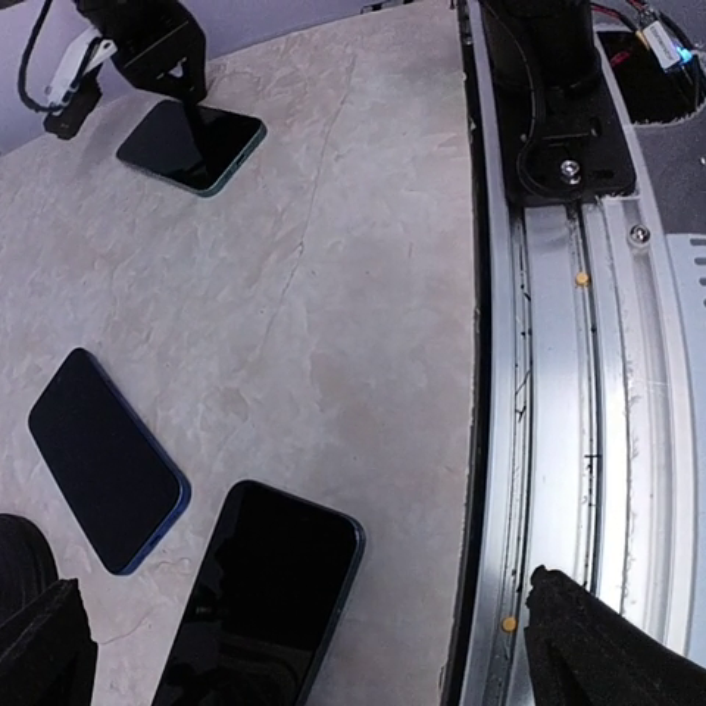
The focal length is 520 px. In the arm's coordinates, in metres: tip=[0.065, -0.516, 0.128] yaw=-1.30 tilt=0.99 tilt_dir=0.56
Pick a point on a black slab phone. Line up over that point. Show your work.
Black slab phone: pixel (272, 590)
Going straight down, the gripper lands at: (427, 600)
Error right in the picture ~ -0.067 m
Error up in the picture ~ 0.007 m
Picture right, in the arm's axes = (cos(yaw), sin(yaw)) = (cos(-1.30), sin(-1.30)) = (0.267, -0.964)
Picture up, in the arm's axes = (-sin(yaw), cos(yaw)) = (0.964, 0.267)
Move = error right * picture right + error up * picture up = -0.067 * (0.267, -0.964) + 0.007 * (0.964, 0.267) = (-0.011, 0.066) m
New position = tip + move = (0.065, -0.516) + (-0.011, 0.066) = (0.054, -0.450) m
Distance to move = sqrt((-0.011)**2 + 0.066**2) = 0.067 m
Lined up already (within 0.02 m)? 0.067 >= 0.02, so no
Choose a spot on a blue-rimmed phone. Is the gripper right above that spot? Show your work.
Blue-rimmed phone: pixel (111, 477)
Going straight down, the gripper lands at: (427, 600)
Error right in the picture ~ -0.169 m
Error up in the picture ~ 0.069 m
Picture right, in the arm's axes = (cos(yaw), sin(yaw)) = (cos(-1.30), sin(-1.30)) = (0.267, -0.964)
Picture up, in the arm's axes = (-sin(yaw), cos(yaw)) = (0.964, 0.267)
Move = error right * picture right + error up * picture up = -0.169 * (0.267, -0.964) + 0.069 * (0.964, 0.267) = (0.021, 0.181) m
New position = tip + move = (0.065, -0.516) + (0.021, 0.181) = (0.086, -0.335) m
Distance to move = sqrt(0.021**2 + 0.181**2) = 0.182 m
Lined up (within 0.02 m)? 0.182 >= 0.02, so no
